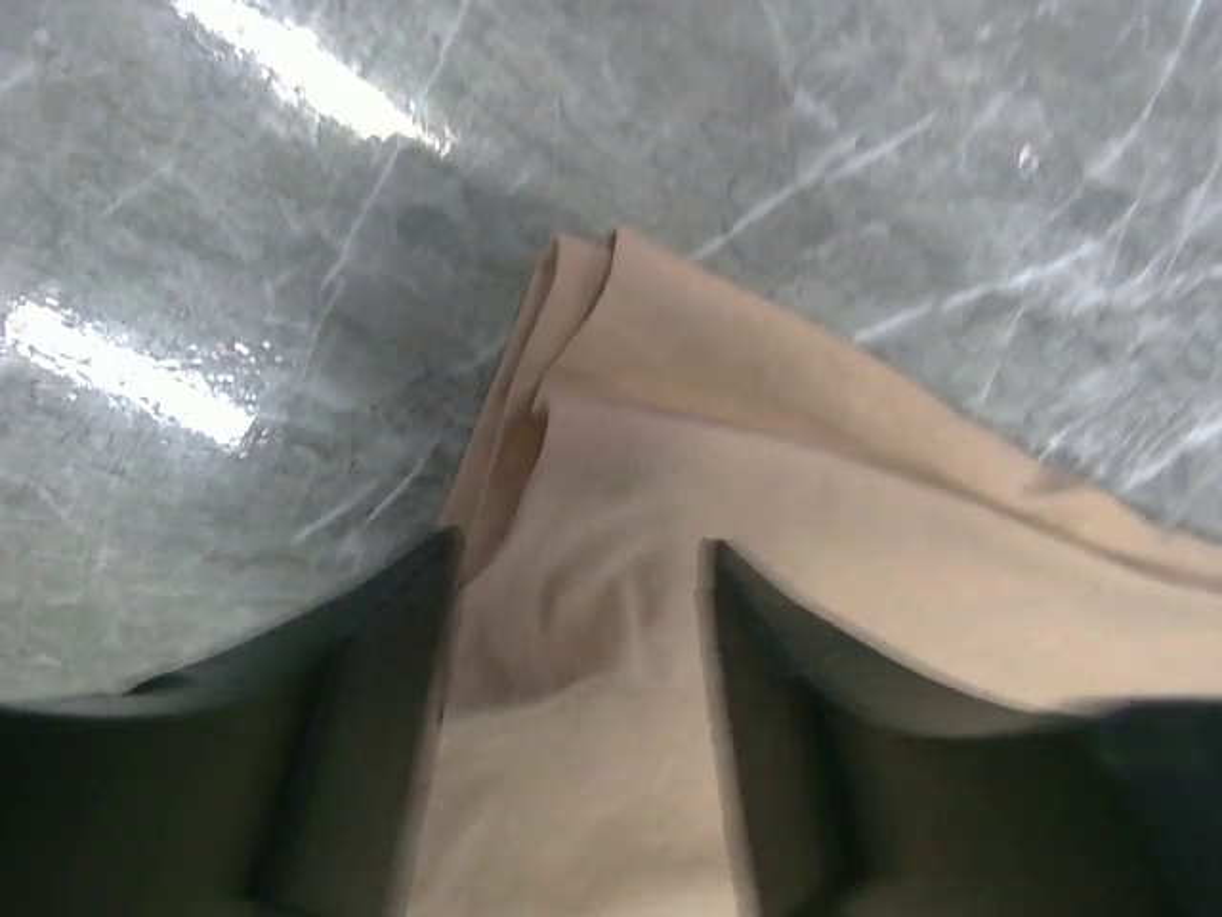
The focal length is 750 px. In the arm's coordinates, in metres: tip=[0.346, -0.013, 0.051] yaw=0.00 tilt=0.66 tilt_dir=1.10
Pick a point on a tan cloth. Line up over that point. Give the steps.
Tan cloth: at (669, 411)
Where the gripper would land: (534, 491)
Gap right in the picture ≈ 0.035 m
Gap up in the picture ≈ 0.017 m
Picture right, in the arm's axes = (cos(yaw), sin(yaw)) = (cos(0.00), sin(0.00)) = (1.000, 0.000)
Picture up, in the arm's axes = (-sin(yaw), cos(yaw)) = (0.000, 1.000)
Move = gap right × picture right + gap up × picture up = 0.035 × (1.000, 0.000) + 0.017 × (0.000, 1.000) = (0.035, 0.017) m
Target = tip + move = (0.346, -0.013) + (0.035, 0.017) = (0.381, 0.004) m
Length of the move = √(0.035² + 0.017²) = 0.039 m
Lined up before the move (within 0.02 m)? 0.039 ≥ 0.02, so no
